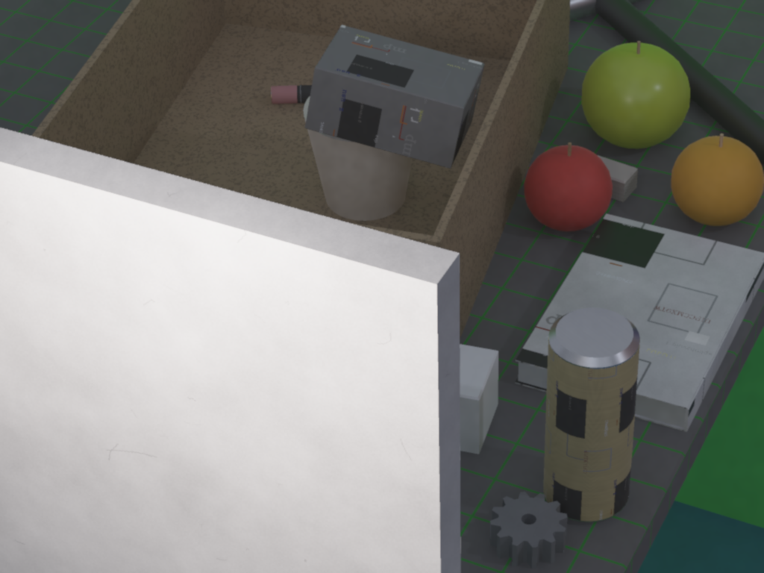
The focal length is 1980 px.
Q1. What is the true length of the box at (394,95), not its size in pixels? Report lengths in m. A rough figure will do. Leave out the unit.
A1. 0.1

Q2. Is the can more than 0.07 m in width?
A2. No.

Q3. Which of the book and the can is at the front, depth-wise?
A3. can

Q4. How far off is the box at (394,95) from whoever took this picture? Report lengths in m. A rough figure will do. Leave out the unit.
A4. 1.3

